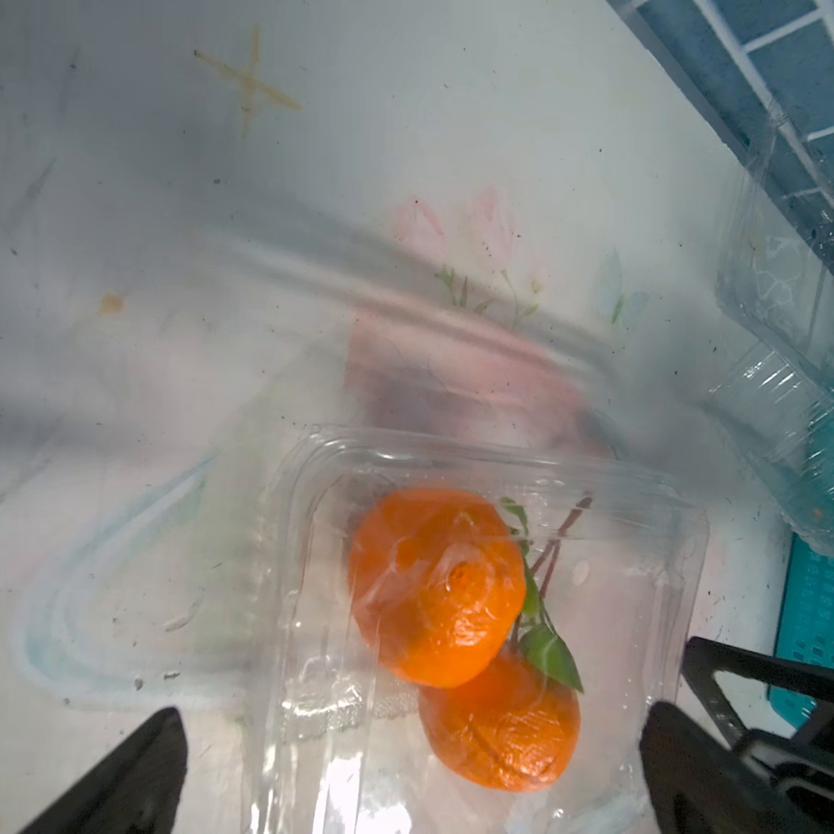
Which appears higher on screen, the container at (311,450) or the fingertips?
The container at (311,450).

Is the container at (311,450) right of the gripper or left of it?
Left.

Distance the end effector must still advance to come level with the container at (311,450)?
Around 3.4 inches.

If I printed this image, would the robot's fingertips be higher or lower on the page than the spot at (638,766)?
Higher.

